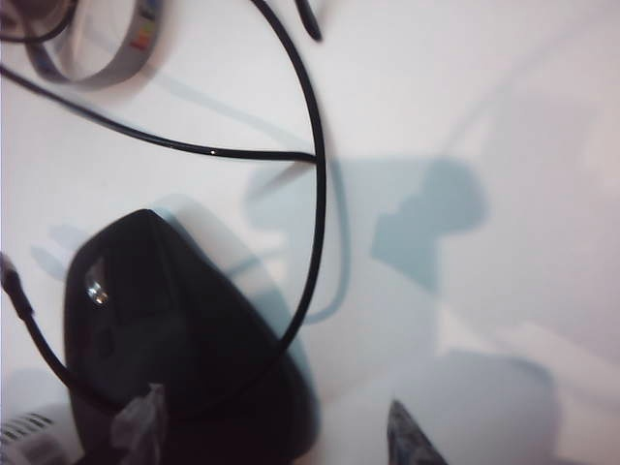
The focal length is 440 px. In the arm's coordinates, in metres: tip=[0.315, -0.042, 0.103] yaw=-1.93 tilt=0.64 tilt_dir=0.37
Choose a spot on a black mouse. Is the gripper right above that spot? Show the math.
Black mouse: at (170, 354)
Where the gripper would land: (378, 321)
Offset right in the image ≈ -0.060 m
Offset up in the image ≈ -0.011 m
Image right, in the arm's axes = (cos(yaw), sin(yaw)) = (cos(-1.93), sin(-1.93)) = (-0.352, -0.936)
Image up, in the arm's axes = (-sin(yaw), cos(yaw)) = (0.936, -0.352)
Move = offset right · image right + offset up · image up = -0.060 · (-0.352, -0.936) + (-0.011) · (0.936, -0.352) = (0.011, 0.060) m
Goal = tip + move = (0.315, -0.042) + (0.011, 0.060) = (0.326, 0.018) m
Length of the move = √(0.011² + 0.060²) = 0.061 m
Lined up (within 0.02 m)? 0.061 ≥ 0.02, so no
